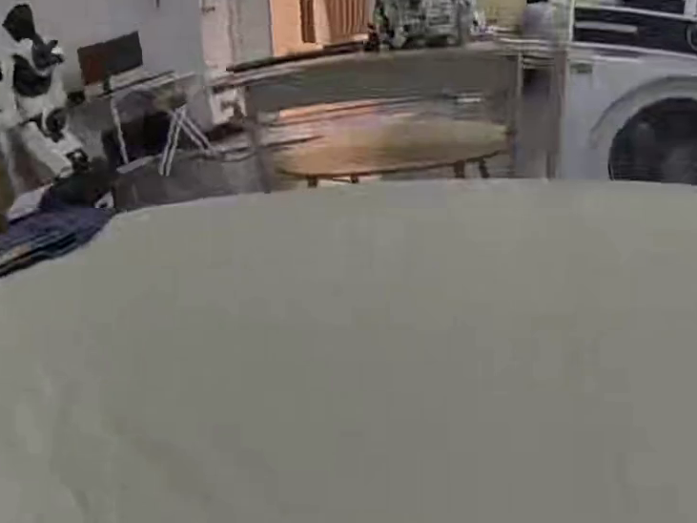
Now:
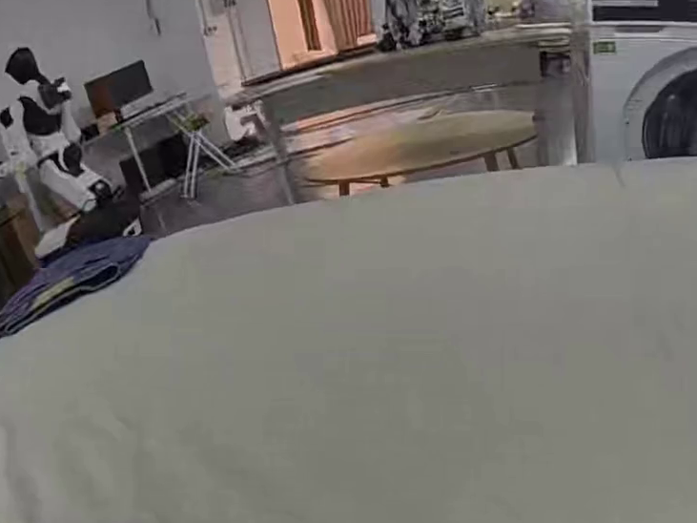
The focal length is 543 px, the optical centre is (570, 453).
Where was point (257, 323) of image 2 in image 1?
[203, 303]
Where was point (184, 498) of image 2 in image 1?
[110, 463]
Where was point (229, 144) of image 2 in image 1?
[211, 127]
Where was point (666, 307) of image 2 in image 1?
[593, 321]
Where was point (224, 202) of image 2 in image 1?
[202, 184]
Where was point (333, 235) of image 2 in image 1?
[289, 226]
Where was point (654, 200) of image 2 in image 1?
[603, 220]
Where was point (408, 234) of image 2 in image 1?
[360, 231]
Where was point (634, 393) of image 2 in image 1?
[547, 399]
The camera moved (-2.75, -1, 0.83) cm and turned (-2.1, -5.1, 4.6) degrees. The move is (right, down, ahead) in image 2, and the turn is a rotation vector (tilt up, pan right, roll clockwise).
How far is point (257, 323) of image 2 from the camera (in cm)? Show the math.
In image 1: (203, 303)
Lens distortion: too large to triangulate
Depth: about 43.9 cm
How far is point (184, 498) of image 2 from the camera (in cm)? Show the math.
In image 1: (110, 463)
Lens distortion: too large to triangulate
Depth: about 29.0 cm
